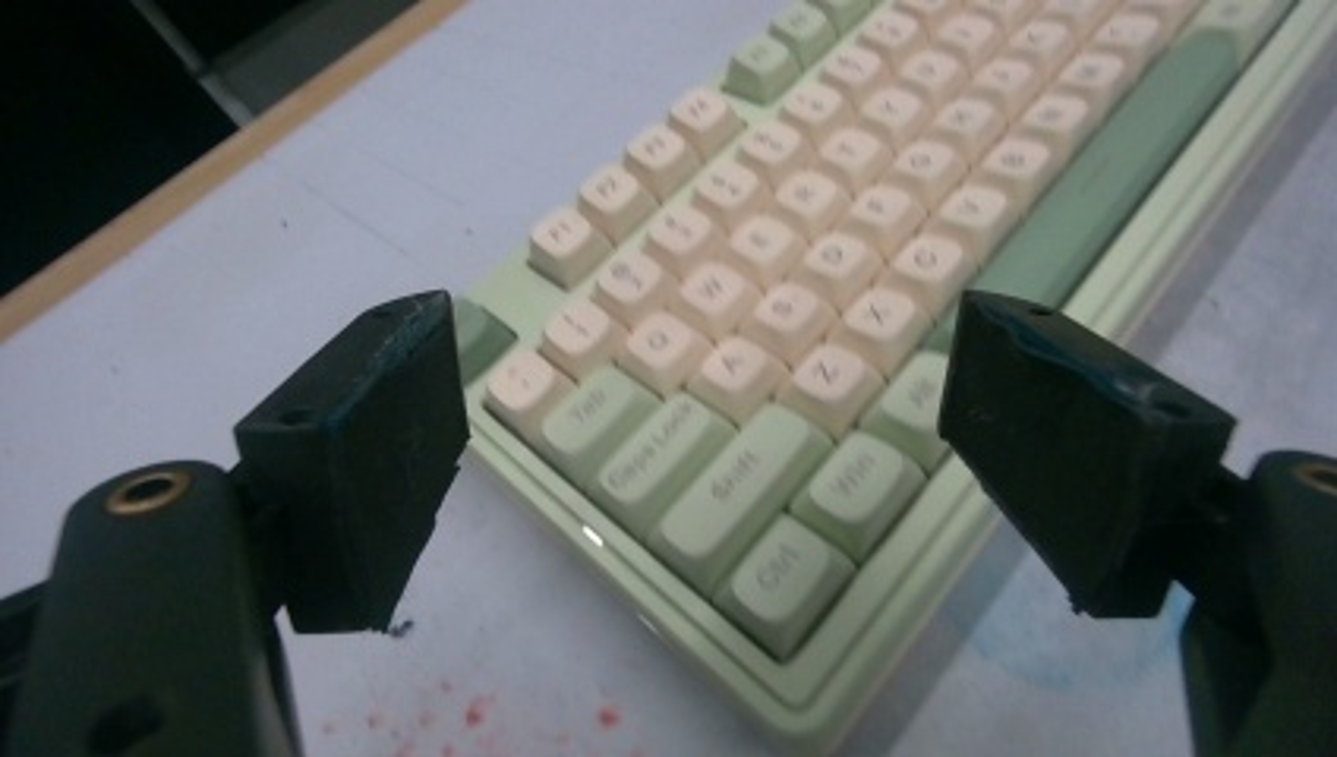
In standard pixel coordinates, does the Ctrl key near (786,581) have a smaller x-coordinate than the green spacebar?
Yes.

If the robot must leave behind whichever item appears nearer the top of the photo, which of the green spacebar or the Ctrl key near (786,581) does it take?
The Ctrl key.

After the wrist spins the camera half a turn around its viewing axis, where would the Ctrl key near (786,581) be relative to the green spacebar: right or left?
Right.

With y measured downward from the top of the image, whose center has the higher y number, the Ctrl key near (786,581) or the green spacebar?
The Ctrl key.

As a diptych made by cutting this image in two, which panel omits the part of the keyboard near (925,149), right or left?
Left.

